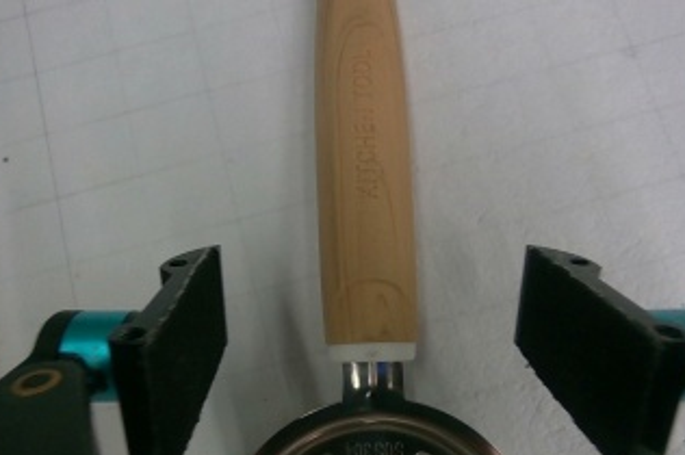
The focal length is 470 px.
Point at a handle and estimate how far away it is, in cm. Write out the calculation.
Location: (365, 174)
Endpoints: (316, 181), (410, 177)
Size in the image = sqrt((410 - 316)^2 + (181 - 177)^2) = 94 px
Actual size: about 2.2 cm
Distance = focal length * actual size / size in the image = 470 * 2.2 / 94 = 11.0 cm
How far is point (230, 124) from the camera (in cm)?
13.2
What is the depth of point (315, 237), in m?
0.126
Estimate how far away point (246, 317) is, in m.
0.124
